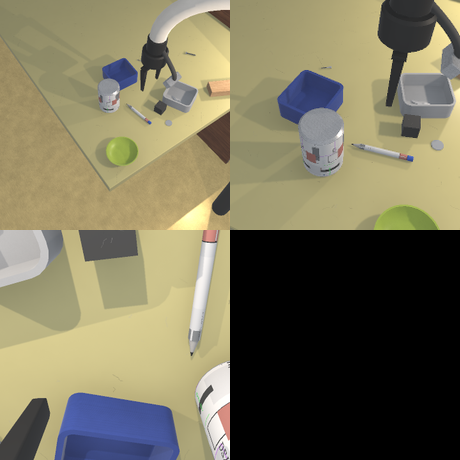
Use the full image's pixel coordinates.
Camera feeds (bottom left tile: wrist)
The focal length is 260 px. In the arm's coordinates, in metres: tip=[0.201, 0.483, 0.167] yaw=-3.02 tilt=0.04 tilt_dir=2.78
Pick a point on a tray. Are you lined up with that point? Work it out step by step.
Tray: at (115, 427)
Spot straight below the gripper: (133, 293)
Error right in the image ≈ -0.018 m
Error up in the image ≈ -0.107 m
Image right, in the arm's axes = (cos(yaw), sin(yaw)) = (cos(-3.02), sin(-3.02)) = (-0.993, -0.121)
Image up, in the arm's axes = (-sin(yaw), cos(yaw)) = (0.121, -0.993)
Move = error right × image right + error up × image up = -0.018 × (-0.993, -0.121) + (-0.107) × (0.121, -0.993) = (0.005, 0.108) m
Goal = tip + move = (0.201, 0.483) + (0.005, 0.108) = (0.206, 0.591) m
Length of the move = √(0.005² + 0.108²) = 0.108 m
Lined up (within 0.02 m)? 0.108 ≥ 0.02, so no
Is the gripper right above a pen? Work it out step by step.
Pen: at (202, 286)
Spot straight below the gripper: (133, 293)
Error right in the image ≈ 0.049 m
Error up in the image ≈ 0.008 m
Image right, in the arm's axes = (cos(yaw), sin(yaw)) = (cos(-3.02), sin(-3.02)) = (-0.993, -0.121)
Image up, in the arm's axes = (-sin(yaw), cos(yaw)) = (0.121, -0.993)
Move = error right × image right + error up × image up = 0.049 × (-0.993, -0.121) + 0.008 × (0.121, -0.993) = (-0.048, -0.014) m
Goal = tip + move = (0.201, 0.483) + (-0.048, -0.014) = (0.153, 0.469) m
Length of the move = √((-0.048)² + (-0.014)²) = 0.050 m
Lined up (within 0.02 m)? 0.050 ≥ 0.02, so no
